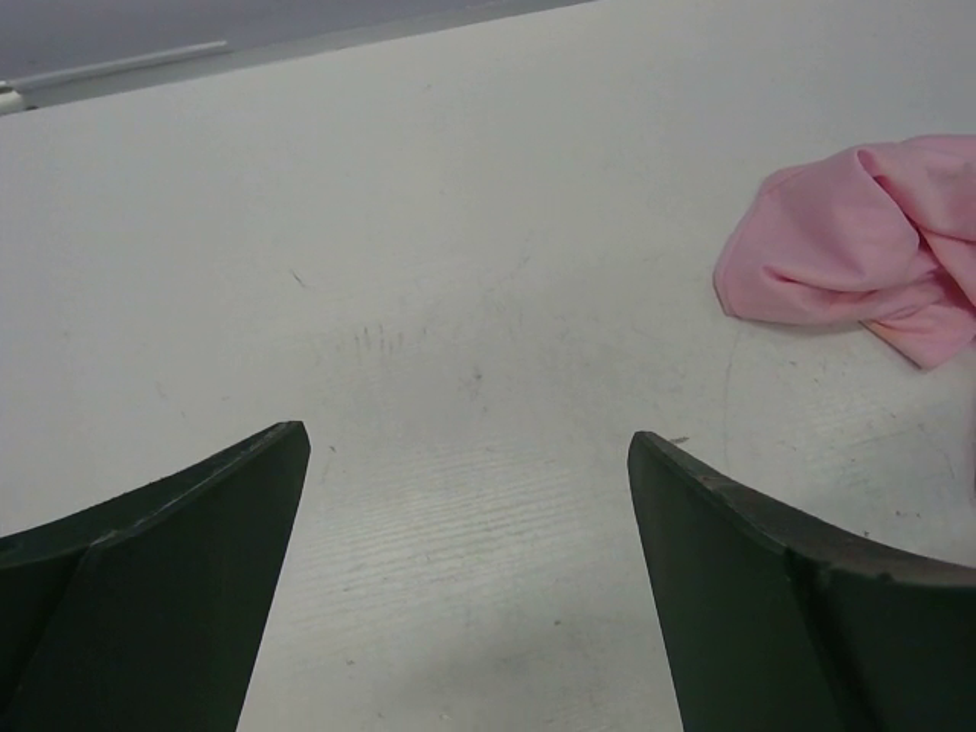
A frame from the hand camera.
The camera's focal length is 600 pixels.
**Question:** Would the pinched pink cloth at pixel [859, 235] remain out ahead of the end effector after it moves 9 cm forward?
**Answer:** Yes.

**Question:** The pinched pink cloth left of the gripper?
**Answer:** No.

